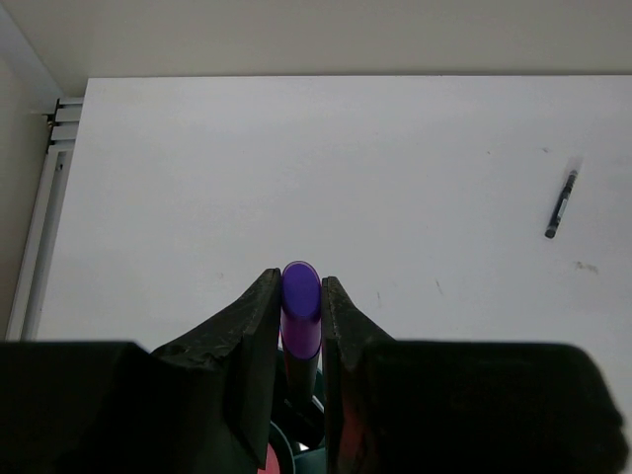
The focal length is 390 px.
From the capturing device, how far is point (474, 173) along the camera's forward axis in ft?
1.535

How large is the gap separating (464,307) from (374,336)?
0.326 m

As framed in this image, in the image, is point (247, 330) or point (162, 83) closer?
point (247, 330)

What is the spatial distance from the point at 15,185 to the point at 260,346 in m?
0.457

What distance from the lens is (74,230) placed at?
37.5 cm

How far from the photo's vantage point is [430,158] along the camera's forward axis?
0.471m

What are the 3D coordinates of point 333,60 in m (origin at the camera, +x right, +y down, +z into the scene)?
(0.023, -0.239, 0.513)

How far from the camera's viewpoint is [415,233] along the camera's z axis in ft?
1.363

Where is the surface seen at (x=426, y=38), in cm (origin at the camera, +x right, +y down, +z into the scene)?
(14.4, -26.4, 50.2)

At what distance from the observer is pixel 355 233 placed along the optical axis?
408 mm

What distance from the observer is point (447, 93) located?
0.534 m

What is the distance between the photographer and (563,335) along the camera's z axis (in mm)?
375

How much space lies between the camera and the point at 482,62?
54.9 cm

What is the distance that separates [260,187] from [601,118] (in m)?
0.495

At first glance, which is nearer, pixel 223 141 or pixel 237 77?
pixel 223 141

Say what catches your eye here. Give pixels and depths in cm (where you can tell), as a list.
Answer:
- dark pen (560, 204): 45.1 cm
- purple-capped marker (300, 321)

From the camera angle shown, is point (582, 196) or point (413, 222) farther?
point (582, 196)

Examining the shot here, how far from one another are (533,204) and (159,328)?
0.427 meters
